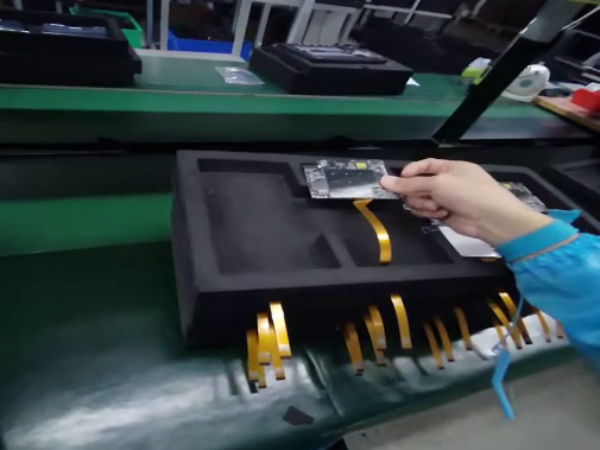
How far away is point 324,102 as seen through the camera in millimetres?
1051

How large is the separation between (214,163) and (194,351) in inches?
10.86

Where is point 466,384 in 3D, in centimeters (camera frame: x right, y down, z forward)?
(20.0, 26.3, 49.3)

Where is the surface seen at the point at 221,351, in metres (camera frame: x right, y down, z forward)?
(-0.091, 0.192, 0.406)

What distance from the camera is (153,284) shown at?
16.89 inches

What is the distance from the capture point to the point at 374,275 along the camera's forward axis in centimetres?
31.6

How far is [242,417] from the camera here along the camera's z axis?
0.355 m

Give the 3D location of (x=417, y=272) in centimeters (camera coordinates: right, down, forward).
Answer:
(9.6, 5.3, 33.5)

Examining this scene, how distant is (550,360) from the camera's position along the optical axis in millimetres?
622

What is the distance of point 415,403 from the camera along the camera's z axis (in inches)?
17.76

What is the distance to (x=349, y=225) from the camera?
1.280 ft

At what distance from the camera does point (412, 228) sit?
1.407 feet

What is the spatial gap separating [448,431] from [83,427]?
1.241 meters

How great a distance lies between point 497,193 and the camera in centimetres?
35.6
